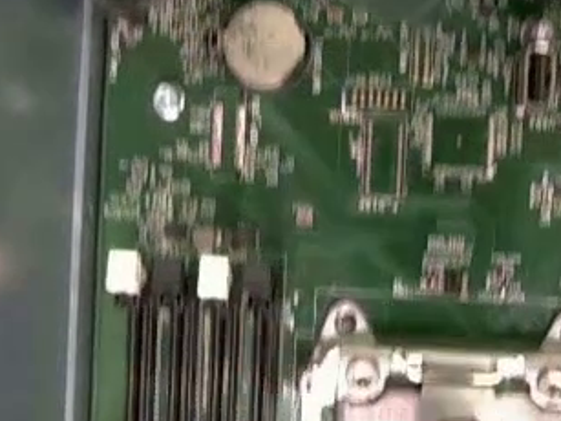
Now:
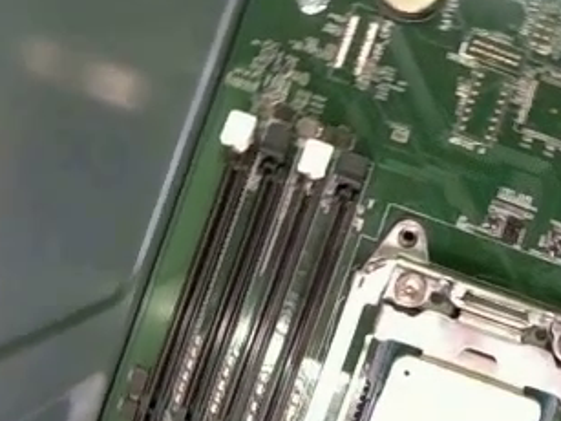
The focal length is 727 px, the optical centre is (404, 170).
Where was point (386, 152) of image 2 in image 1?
[296, 238]
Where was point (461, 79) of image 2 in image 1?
[351, 137]
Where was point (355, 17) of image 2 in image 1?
[219, 106]
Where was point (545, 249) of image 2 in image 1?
[494, 290]
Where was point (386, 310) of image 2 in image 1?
[345, 408]
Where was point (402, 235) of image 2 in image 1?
[339, 321]
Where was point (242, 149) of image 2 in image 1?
[135, 290]
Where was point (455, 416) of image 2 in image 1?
out of view
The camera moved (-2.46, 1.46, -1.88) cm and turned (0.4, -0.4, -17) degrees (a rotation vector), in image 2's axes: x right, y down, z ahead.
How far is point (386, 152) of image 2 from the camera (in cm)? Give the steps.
In image 1: (296, 238)
Lens distortion: small
With the camera's turn undone = (296, 238) rotated by (-0.4, 0.4, 17) degrees = (285, 209)
Disparity in x = 285 - 386 = -101 px
Pixels from centre = 285 - 404 = -119 px
Depth = (focal length × move right - pixels from centre × move ahead) / disparity = (727 × (-2.46) - (-119) × (-1.88)) / (-101) = (-1788.42 - 223.72) / (-101) = -2012.14 / (-101) = 19.9 cm
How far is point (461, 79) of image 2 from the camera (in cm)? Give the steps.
In image 1: (351, 137)
Lens distortion: small
With the camera's turn undone = (351, 137) rotated by (-0.4, 0.4, 17) degrees = (367, 129)
Disparity in x = 367 - 461 = -94 px
Pixels from centre = 367 - 404 = -37 px
Depth = (focal length × move right - pixels from centre × move ahead) / disparity = (727 × (-2.46) - (-37) × (-1.88)) / (-94) = (-1788.42 - 69.56) / (-94) = -1857.98 / (-94) = 19.8 cm
